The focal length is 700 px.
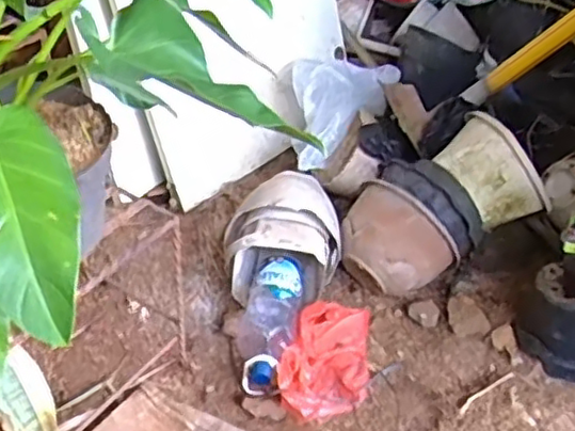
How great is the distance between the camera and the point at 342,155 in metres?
1.46

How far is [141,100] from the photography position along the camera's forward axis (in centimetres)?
72.6

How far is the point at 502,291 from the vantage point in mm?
1276

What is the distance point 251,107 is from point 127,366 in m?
0.70

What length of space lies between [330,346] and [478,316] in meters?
0.27

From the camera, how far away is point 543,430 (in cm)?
99.6

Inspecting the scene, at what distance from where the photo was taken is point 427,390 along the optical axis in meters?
1.07

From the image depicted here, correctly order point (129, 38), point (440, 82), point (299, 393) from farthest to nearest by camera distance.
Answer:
1. point (440, 82)
2. point (299, 393)
3. point (129, 38)

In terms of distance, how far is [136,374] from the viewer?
109.3cm

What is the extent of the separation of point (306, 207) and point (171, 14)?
64.6cm

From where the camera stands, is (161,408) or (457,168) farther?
(457,168)

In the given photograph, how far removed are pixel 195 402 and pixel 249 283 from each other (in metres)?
0.22

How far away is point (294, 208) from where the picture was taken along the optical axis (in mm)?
1157

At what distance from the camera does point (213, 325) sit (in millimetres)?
1191

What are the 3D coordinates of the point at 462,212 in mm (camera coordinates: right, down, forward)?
(291, -4, 1162)

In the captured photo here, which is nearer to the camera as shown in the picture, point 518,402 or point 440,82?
point 518,402

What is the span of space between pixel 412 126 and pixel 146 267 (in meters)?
0.58

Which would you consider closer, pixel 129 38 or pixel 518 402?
pixel 129 38

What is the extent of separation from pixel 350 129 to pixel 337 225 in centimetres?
25.9

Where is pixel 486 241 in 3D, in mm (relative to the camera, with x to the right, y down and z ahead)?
(383, 50, 1341)

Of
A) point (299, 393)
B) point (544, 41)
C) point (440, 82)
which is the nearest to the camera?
point (299, 393)

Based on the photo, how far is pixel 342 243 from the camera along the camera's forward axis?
3.950 ft

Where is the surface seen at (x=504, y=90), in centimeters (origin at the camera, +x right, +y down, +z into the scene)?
(46.3, -26.8, 149.1)
